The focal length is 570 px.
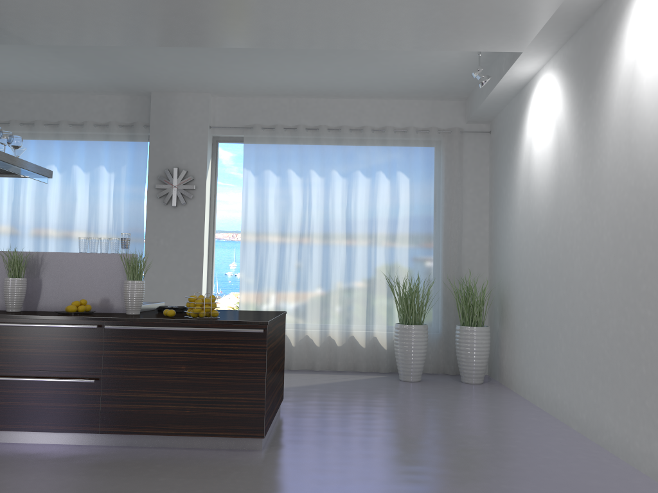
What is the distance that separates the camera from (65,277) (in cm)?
429

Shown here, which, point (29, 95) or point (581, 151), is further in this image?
point (29, 95)

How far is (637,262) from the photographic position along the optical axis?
3610 mm

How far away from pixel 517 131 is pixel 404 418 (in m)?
3.33

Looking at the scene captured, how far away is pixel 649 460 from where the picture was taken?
341 cm

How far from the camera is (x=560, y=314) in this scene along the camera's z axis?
191 inches

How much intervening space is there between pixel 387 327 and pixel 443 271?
1.01m

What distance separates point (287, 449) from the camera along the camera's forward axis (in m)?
3.80

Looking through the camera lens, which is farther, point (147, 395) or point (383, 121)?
point (383, 121)

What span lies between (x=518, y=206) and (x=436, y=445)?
3049mm

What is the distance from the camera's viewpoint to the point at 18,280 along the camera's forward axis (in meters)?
4.12

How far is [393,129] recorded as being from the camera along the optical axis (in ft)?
23.9

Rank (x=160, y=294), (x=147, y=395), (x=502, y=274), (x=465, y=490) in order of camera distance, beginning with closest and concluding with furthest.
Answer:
(x=465, y=490) < (x=147, y=395) < (x=502, y=274) < (x=160, y=294)

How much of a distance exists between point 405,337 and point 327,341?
1.14 m

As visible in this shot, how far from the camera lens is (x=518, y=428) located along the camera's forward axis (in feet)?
14.8

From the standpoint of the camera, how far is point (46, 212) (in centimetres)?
735

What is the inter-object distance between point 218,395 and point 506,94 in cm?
446

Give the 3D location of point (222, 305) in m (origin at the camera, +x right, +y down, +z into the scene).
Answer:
(-1.38, 0.77, 7.40)

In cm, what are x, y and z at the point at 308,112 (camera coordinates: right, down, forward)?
(-26, -175, 740)

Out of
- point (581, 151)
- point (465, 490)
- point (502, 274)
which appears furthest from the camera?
point (502, 274)

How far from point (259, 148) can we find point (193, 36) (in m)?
2.46

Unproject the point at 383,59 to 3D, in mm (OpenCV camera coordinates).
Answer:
(584, -1992, 6060)
